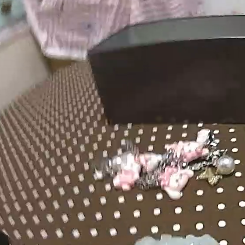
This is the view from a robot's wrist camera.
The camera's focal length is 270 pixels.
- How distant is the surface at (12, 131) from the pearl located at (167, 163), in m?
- 0.209 meters
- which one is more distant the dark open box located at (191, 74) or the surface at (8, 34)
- the surface at (8, 34)
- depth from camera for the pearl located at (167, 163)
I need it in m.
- 0.163 meters
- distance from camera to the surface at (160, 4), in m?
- 1.000 meters
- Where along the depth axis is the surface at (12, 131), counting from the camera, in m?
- 0.301 meters
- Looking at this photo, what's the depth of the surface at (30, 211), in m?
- 0.174 meters
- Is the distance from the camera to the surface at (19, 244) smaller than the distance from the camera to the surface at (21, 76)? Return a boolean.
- true
